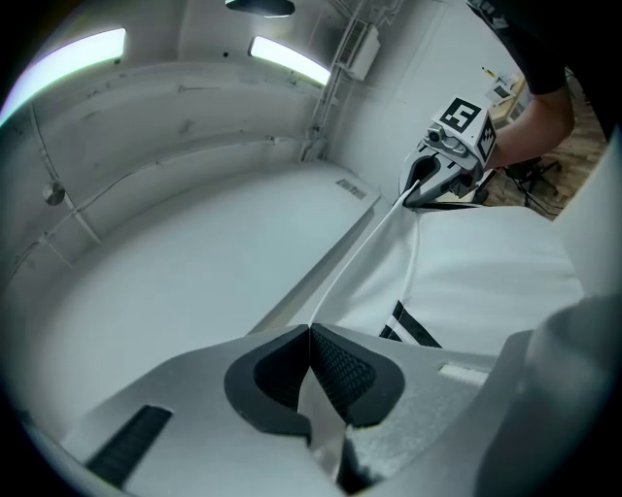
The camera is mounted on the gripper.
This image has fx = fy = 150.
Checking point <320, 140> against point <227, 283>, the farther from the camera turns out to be point <320, 140>.
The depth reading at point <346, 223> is 1.9 m.
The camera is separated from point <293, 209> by 1.7 m.
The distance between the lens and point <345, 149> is 2.8 m.
